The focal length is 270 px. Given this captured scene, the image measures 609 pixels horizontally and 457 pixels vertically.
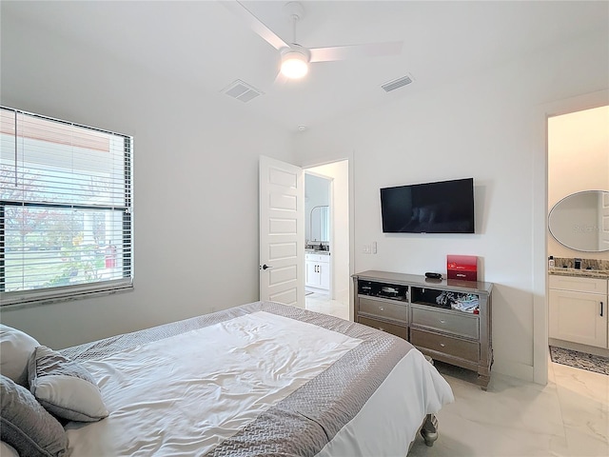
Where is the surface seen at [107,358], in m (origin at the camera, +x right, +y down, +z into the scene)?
(-1.01, 0.67, 1.37)

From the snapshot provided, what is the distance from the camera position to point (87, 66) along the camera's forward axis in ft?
7.15

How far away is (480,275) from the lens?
2.61m

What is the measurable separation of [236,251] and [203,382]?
2178mm

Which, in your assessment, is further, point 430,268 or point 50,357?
point 430,268

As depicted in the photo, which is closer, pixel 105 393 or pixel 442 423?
pixel 105 393

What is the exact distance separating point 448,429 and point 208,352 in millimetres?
1665

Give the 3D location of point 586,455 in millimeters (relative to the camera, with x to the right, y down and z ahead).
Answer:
(1656, 1332, 1571)

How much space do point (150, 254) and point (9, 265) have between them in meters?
0.90

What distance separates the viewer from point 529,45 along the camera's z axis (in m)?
2.22

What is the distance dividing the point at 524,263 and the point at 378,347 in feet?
6.00

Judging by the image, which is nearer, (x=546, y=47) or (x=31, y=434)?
(x=31, y=434)

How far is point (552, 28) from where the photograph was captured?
6.68ft

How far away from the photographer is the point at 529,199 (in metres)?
2.36

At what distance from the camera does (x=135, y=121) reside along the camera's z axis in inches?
96.1

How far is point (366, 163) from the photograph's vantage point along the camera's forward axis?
11.1ft

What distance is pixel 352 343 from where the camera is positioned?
61.2 inches

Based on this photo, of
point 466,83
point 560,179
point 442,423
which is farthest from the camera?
point 560,179

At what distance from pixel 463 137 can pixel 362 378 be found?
257 centimetres

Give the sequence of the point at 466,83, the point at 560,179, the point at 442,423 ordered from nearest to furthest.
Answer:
the point at 442,423 < the point at 466,83 < the point at 560,179

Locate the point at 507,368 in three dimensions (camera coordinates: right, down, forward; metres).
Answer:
(1.87, 1.29, 2.46)

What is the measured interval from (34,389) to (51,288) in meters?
1.57

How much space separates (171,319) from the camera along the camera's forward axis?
2668mm
